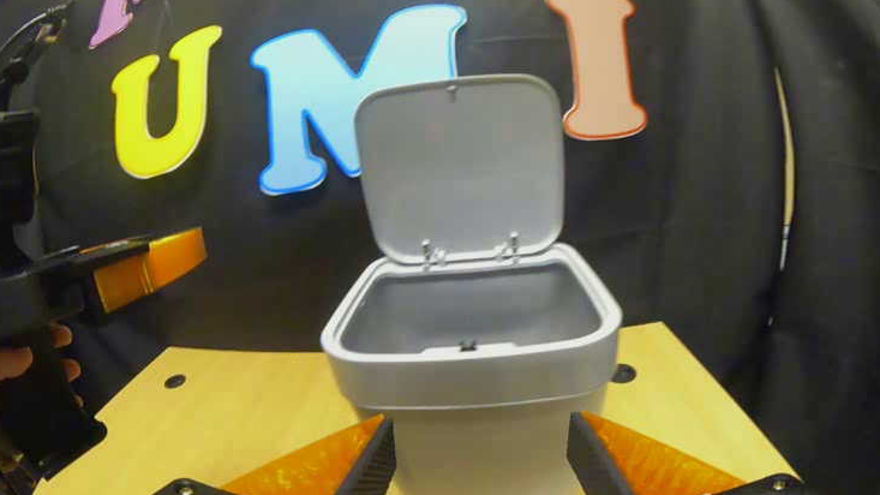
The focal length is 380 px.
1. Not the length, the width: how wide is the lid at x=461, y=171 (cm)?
Probably around 19.6 centimetres.
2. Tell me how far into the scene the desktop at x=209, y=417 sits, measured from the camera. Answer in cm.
Close to 48.8 centimetres.
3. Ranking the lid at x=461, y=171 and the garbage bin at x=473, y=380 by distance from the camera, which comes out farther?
The more distant is the lid.
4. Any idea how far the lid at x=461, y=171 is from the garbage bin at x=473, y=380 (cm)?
About 22.0 centimetres.
